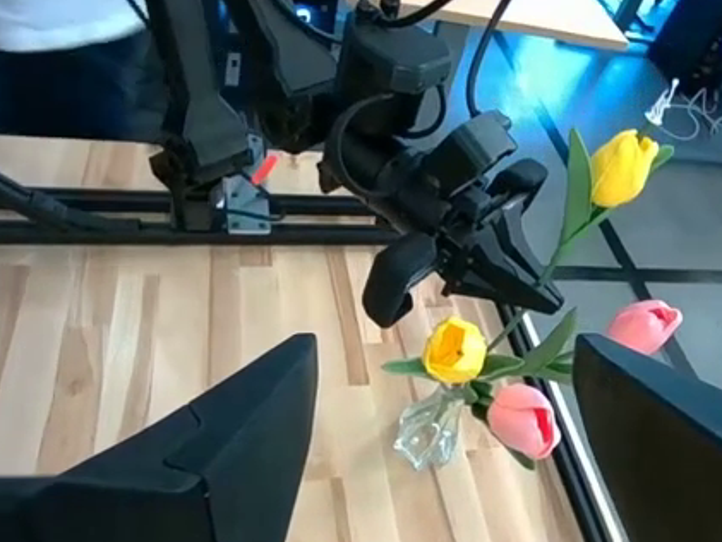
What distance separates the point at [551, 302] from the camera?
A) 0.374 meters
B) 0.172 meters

A

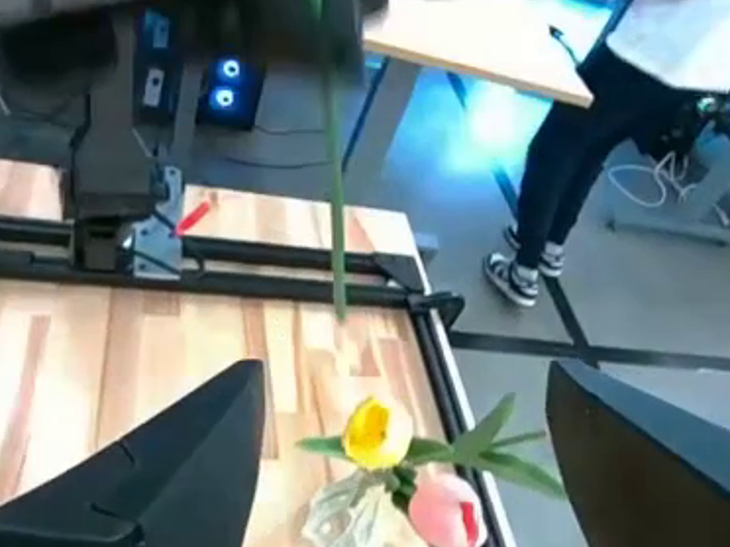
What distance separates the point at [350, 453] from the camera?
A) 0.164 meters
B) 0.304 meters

B

